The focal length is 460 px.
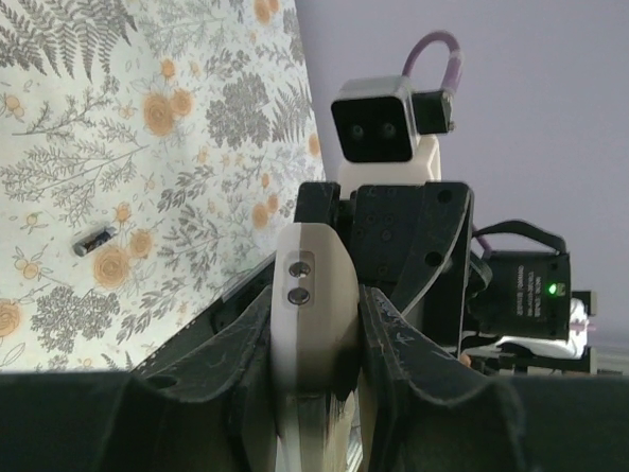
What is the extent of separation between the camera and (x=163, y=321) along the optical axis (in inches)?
20.03

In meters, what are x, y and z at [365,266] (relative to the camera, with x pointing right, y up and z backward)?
(0.026, -0.016, -0.233)

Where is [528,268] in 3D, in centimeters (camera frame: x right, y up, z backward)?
(13.2, -2.0, -27.4)

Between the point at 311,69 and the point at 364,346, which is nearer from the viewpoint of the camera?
the point at 364,346

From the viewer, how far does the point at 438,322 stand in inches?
8.32

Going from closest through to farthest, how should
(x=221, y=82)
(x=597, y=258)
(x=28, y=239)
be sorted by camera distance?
(x=28, y=239) < (x=221, y=82) < (x=597, y=258)

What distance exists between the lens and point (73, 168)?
414mm

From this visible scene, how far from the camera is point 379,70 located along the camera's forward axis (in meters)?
0.77

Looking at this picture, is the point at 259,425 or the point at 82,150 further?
the point at 82,150

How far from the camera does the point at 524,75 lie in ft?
2.21

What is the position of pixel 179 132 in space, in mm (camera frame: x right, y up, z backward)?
(-154, 119, -529)

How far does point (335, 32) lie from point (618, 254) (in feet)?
1.96

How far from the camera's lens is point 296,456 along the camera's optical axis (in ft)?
0.38

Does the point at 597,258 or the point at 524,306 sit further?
the point at 597,258

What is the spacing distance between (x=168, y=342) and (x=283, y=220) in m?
0.28

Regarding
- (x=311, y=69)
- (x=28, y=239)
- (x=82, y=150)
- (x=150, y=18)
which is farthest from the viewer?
(x=311, y=69)

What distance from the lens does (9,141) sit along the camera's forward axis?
365 millimetres

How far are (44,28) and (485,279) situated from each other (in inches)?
15.94

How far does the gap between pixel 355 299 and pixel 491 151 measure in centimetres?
70.4

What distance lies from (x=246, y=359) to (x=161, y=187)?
0.46 m

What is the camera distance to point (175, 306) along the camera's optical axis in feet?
1.73

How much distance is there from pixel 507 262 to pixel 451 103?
0.11 metres

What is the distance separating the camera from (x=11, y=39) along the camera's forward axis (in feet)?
1.20
